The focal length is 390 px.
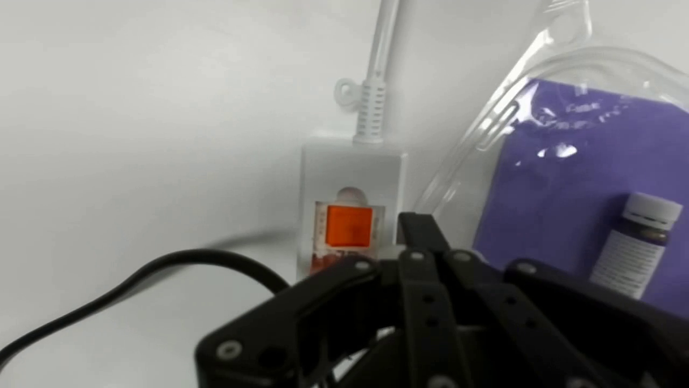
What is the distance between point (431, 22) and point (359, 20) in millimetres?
37

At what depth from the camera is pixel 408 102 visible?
21.2 centimetres

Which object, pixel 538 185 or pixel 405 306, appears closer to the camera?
pixel 405 306

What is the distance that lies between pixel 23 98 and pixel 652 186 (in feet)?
1.139

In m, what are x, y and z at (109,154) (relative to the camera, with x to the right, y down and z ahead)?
(-0.136, -0.024, 0.226)

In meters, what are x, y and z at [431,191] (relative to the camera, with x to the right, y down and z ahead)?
(0.048, -0.003, 0.223)

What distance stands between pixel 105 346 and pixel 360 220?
0.648 feet

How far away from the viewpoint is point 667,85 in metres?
0.201

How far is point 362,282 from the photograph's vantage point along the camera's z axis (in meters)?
0.114

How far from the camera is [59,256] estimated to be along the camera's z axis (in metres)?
0.243

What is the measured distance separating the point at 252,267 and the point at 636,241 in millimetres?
203

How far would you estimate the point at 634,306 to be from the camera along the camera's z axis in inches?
4.04

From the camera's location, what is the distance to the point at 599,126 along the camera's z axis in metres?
0.207

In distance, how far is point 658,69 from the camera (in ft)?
0.655

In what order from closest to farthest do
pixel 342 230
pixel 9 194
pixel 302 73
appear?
pixel 342 230 < pixel 302 73 < pixel 9 194

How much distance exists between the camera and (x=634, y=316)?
0.323ft

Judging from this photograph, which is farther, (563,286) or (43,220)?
(43,220)

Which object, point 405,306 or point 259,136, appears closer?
point 405,306

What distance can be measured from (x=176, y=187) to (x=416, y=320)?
7.22 inches

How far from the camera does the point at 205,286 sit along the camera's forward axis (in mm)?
244

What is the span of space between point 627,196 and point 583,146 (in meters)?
0.038

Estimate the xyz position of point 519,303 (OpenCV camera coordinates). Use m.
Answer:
(0.042, 0.026, 0.097)

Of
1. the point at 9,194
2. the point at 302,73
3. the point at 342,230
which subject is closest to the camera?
the point at 342,230
